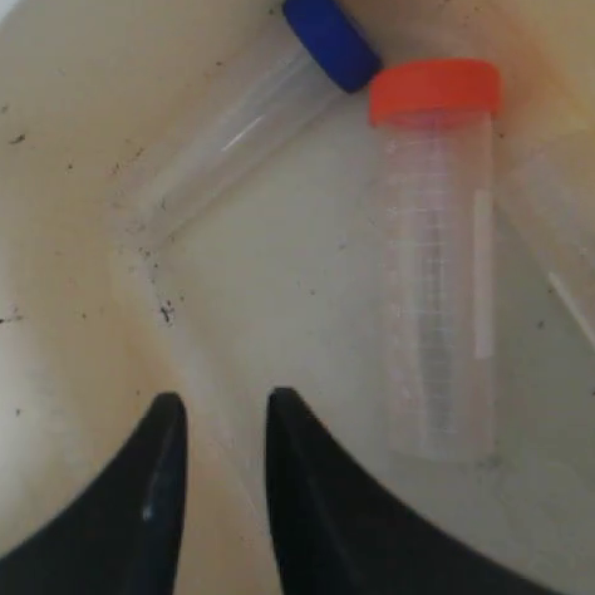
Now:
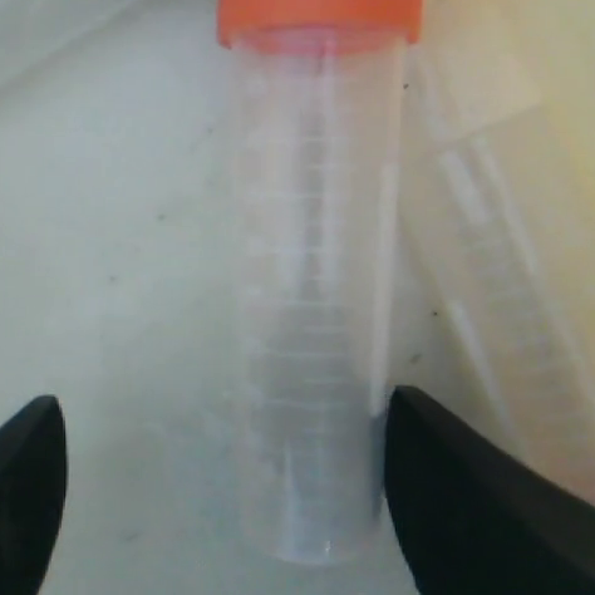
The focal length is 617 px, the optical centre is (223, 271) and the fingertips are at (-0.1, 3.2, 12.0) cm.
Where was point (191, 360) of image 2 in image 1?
[370, 341]
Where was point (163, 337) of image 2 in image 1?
[350, 327]
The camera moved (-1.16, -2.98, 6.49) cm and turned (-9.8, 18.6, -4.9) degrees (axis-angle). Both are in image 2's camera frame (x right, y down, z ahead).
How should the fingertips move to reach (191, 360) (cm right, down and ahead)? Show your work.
In image 1: (370, 341)
Lens distortion: small
Without the rotation = (370, 341) rotated by (9.8, -18.6, 4.9) degrees = (165, 237)
Shift in y = 237 − 360 = -123 px
Pixels from centre = 237 − 271 = -34 px
Depth = (focal length × move down − pixels from centre × move ahead) / shift = (617 × (-2.98) − (-34) × 6.49) / (-123) = (-1838.66 − (-220.66)) / (-123) = -1618 / (-123) = 13.2 cm
Right of the camera = (x − centre x) × depth / focal length = (191 − 223) × 13.2 / 617 = -0.7 cm
Down from the camera = (y − centre y) × depth / focal length = (360 − 271) × 13.2 / 617 = 1.9 cm
Offset = (right, down, depth) − fingertips = (-0.7, 1.9, 13.2) − (-0.1, 3.2, 12.0) = (-0.6, -1.3, 1.2) cm
Would closing now pinch that exact spot? no
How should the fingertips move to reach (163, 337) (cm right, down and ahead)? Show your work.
In image 1: (350, 327)
Lens distortion: small
Without the rotation = (350, 327) rotated by (9.8, -18.6, 4.9) degrees = (147, 222)
Shift in y = 222 − 337 = -115 px
Pixels from centre = 222 − 271 = -49 px
Depth = (focal length × move down − pixels from centre × move ahead) / shift = (617 × (-2.98) − (-49) × 6.49) / (-115) = (-1838.66 − (-318.01)) / (-115) = -1520.65 / (-115) = 13.2 cm
Right of the camera = (x − centre x) × depth / focal length = (163 − 223) × 13.2 / 617 = -1.3 cm
Down from the camera = (y − centre y) × depth / focal length = (337 − 271) × 13.2 / 617 = 1.4 cm
Offset = (right, down, depth) − fingertips = (-1.3, 1.4, 13.2) − (-0.1, 3.2, 12.0) = (-1.2, -1.8, 1.2) cm
Would closing now pinch that exact spot? no
